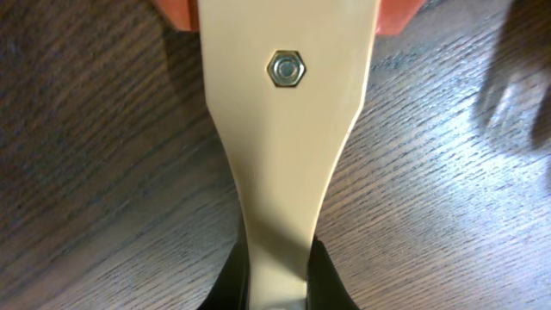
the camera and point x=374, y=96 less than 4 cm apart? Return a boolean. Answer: false
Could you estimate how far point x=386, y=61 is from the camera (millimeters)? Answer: It's roughly 72 mm from the lens.
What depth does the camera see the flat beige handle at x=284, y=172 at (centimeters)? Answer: 7.0 cm, roughly.
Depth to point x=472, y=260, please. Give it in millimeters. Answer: Its depth is about 101 mm.
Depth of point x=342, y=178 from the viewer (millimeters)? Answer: I'd say 87 mm.
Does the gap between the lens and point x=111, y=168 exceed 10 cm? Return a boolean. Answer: false
